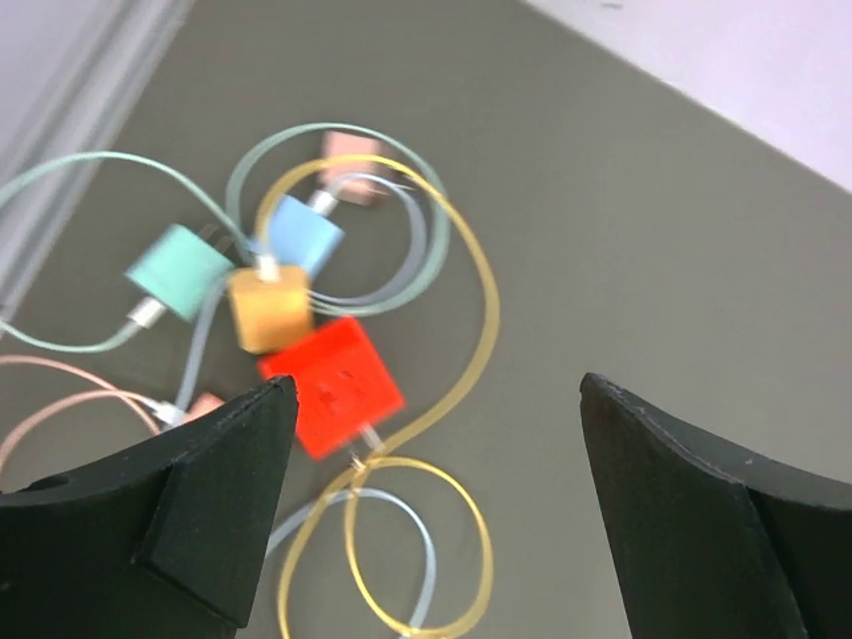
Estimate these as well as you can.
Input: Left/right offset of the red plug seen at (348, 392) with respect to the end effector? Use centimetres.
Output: Left by 4.9 cm.
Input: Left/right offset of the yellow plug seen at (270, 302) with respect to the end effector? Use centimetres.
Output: Left by 9.6 cm.
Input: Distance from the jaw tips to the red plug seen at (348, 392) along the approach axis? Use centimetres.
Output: Around 7.4 cm.
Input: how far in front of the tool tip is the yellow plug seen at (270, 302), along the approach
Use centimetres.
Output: Around 11.9 cm.
